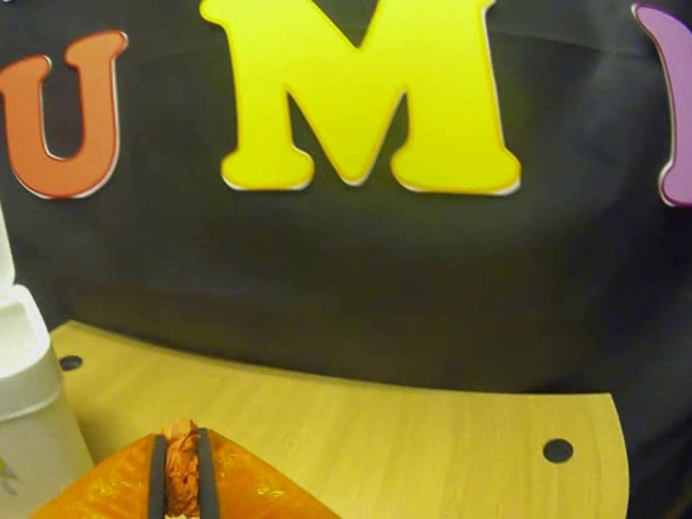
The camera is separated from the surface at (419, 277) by 52.6 cm.
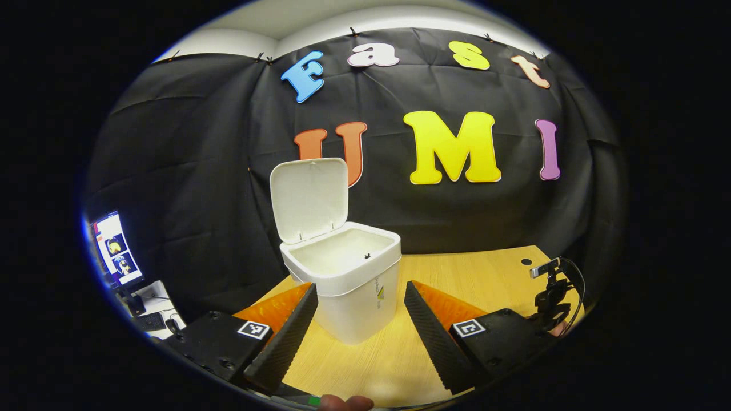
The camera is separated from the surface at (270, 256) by 85.0 cm.
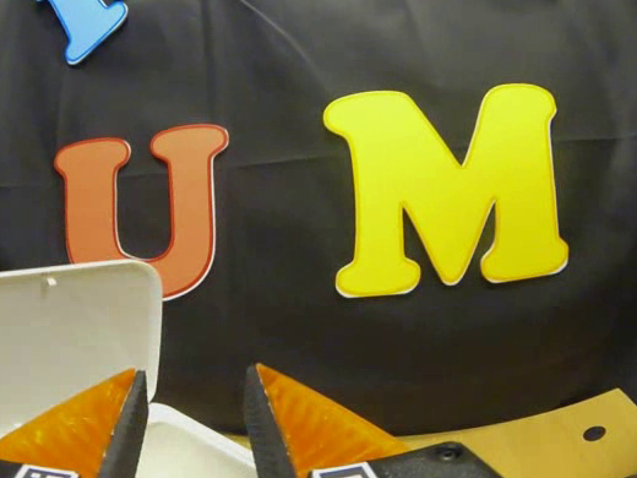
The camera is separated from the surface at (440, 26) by 48.8 cm.
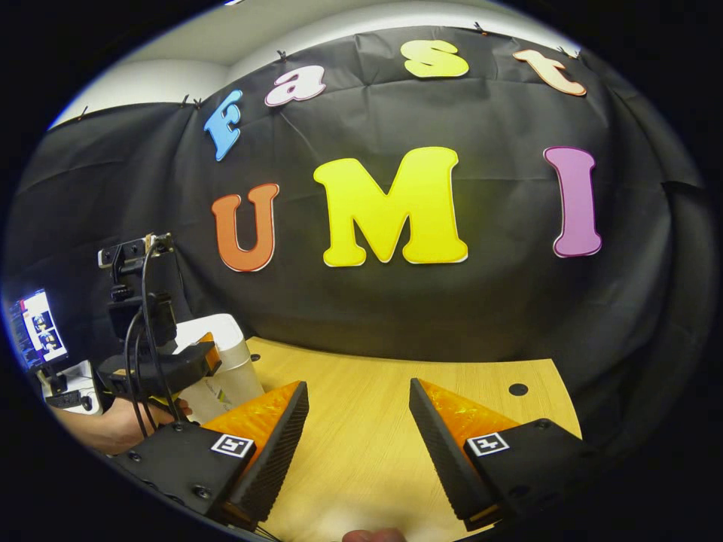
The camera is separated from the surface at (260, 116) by 63.1 cm.
